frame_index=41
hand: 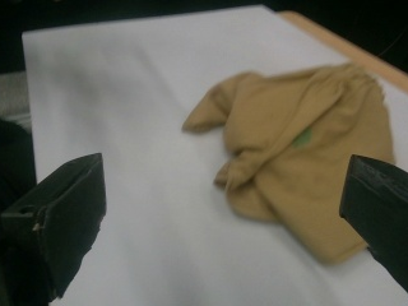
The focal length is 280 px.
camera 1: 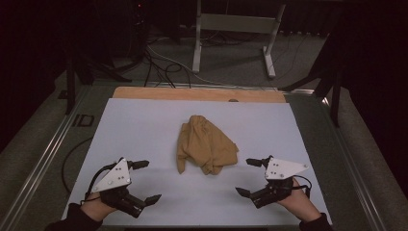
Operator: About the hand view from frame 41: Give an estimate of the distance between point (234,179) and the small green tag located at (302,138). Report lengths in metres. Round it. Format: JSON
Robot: {"value_m": 0.08}
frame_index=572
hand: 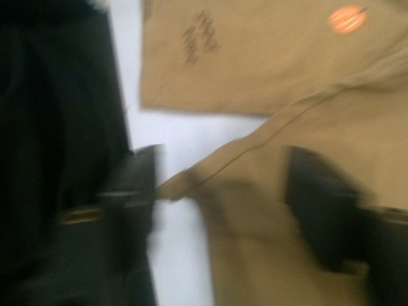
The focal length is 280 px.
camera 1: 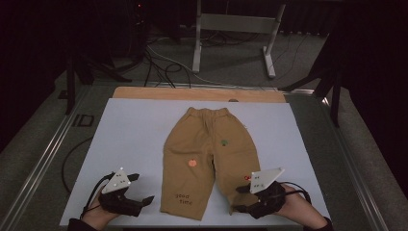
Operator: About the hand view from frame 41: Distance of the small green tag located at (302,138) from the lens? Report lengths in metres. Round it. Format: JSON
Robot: {"value_m": 0.26}
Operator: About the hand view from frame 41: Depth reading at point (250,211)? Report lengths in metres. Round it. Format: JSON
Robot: {"value_m": 0.24}
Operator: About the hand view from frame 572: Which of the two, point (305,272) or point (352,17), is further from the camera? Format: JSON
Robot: {"value": "point (352,17)"}
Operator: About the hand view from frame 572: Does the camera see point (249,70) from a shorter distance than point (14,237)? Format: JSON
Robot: {"value": false}
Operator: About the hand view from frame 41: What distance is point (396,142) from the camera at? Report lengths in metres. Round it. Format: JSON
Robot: {"value_m": 0.33}
